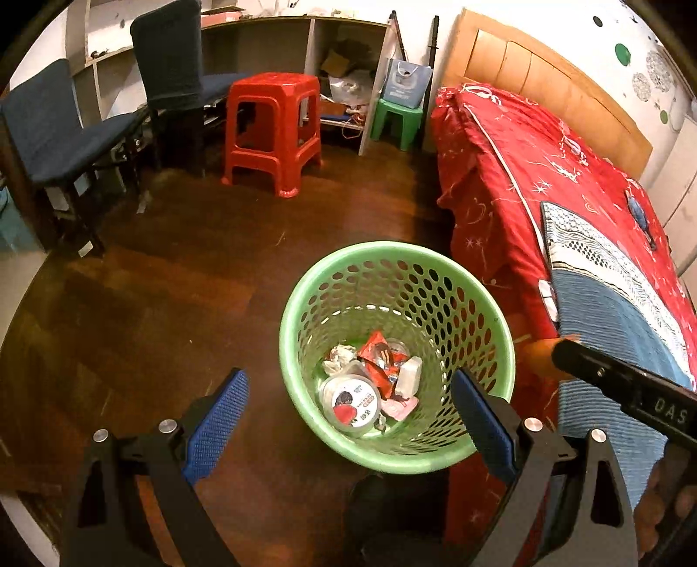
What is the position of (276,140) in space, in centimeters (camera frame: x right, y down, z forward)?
(-25.7, -57.0, 83.5)

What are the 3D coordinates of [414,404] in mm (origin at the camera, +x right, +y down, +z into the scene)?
(116, 187, 429)

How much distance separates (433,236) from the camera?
1.019 m

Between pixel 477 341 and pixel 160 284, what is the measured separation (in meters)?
0.860

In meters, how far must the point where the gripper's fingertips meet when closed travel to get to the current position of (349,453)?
0.117

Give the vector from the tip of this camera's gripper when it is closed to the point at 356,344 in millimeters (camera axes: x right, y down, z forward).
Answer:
(18, 52, 357)

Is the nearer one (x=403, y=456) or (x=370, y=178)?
(x=403, y=456)

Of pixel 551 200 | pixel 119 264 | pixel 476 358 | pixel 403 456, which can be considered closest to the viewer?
pixel 403 456

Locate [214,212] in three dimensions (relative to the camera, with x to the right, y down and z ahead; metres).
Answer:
(-0.508, -0.325, 0.905)

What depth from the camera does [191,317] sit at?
66.5 centimetres

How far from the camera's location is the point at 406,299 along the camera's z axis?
0.410 metres

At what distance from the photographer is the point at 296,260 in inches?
32.79

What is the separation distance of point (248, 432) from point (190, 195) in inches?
37.65

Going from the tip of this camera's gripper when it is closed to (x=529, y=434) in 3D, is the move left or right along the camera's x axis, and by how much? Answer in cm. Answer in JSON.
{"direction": "right", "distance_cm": 5.6}

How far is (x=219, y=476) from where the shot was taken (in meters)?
0.464

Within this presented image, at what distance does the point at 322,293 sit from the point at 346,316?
13.4 centimetres

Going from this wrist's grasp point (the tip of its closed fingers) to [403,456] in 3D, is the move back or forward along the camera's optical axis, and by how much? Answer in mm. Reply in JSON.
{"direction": "forward", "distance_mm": 78}

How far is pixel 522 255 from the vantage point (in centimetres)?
32.4

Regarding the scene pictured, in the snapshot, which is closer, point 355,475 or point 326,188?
point 355,475

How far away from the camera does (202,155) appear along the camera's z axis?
37.93 inches

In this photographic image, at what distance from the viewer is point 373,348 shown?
437 millimetres

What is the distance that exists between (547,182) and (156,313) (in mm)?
1060

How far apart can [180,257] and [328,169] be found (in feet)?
2.548

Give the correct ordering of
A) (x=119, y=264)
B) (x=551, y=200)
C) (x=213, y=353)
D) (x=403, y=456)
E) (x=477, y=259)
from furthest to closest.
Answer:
(x=119, y=264), (x=213, y=353), (x=477, y=259), (x=551, y=200), (x=403, y=456)

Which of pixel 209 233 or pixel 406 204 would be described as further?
pixel 406 204

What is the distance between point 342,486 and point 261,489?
0.184 m

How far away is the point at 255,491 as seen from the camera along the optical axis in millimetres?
462
